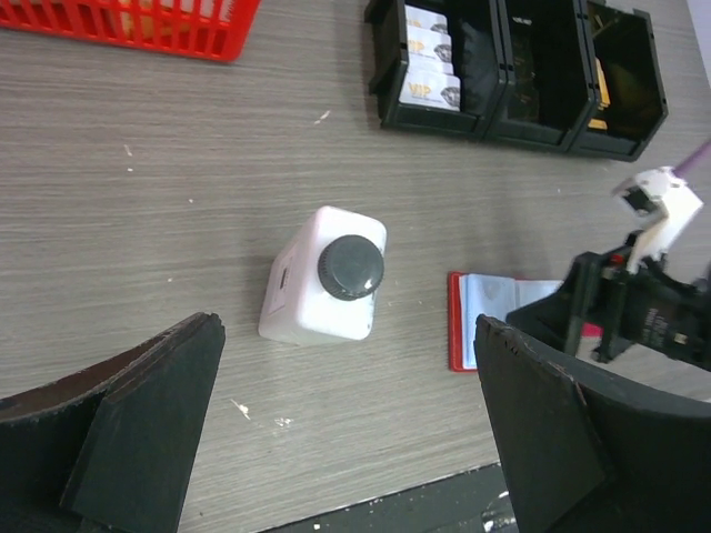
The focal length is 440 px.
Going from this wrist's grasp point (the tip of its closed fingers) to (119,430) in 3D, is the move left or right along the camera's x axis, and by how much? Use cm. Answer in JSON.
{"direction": "left", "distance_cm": 4.2}

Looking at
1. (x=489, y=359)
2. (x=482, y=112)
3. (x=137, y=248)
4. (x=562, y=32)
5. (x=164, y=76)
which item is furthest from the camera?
(x=562, y=32)

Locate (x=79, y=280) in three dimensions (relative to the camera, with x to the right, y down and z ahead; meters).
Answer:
(-0.220, 0.009, 0.343)

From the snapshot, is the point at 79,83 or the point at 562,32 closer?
the point at 79,83

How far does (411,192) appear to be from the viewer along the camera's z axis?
464 millimetres

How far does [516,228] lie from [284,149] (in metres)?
0.275

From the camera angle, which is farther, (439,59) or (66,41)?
(439,59)

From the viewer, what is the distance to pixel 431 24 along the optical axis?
493 millimetres

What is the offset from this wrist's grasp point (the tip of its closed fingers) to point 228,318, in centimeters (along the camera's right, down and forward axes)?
(-10.8, 2.4, 22.8)

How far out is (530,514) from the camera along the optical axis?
0.103m

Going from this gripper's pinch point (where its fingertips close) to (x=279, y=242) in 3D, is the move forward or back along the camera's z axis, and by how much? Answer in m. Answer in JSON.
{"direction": "forward", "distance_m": 0.254}

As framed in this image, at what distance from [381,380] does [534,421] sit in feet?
1.066

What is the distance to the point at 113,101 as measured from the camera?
37.6 centimetres

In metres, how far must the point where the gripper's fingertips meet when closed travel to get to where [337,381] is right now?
0.266

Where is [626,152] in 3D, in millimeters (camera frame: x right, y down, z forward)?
(343, -148, 549)

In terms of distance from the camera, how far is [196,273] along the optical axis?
37.4 centimetres

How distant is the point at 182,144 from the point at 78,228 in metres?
0.112

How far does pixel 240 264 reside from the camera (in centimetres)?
38.8

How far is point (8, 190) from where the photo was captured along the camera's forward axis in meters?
0.337

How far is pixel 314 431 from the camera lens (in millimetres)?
387

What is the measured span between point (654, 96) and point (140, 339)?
0.630m

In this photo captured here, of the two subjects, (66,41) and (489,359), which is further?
(66,41)

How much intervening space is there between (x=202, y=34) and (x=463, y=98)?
0.275 m

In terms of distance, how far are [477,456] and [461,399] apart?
0.195 ft

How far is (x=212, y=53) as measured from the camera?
39.7cm

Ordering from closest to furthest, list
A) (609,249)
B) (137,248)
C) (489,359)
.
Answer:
(489,359), (137,248), (609,249)

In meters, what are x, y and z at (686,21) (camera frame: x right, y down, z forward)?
(0.533, -0.400, 0.700)
